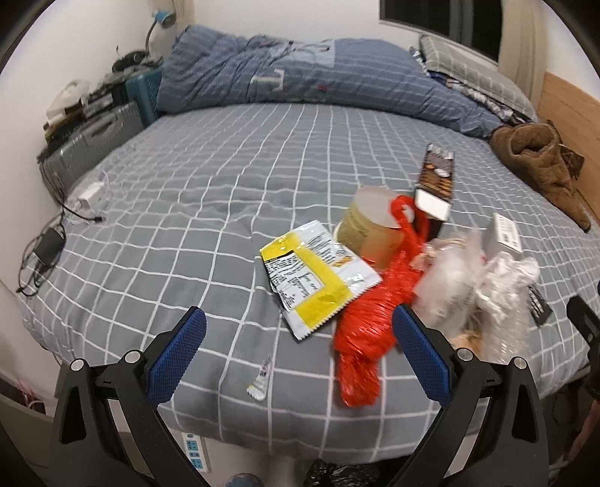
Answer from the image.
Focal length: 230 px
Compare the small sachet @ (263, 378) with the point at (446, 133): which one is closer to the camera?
small sachet @ (263, 378)
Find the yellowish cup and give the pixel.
(368, 229)
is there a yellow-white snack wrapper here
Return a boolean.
true
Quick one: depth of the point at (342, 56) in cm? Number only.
62.3
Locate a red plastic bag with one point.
(371, 318)
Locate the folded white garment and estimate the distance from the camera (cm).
folded white garment not visible
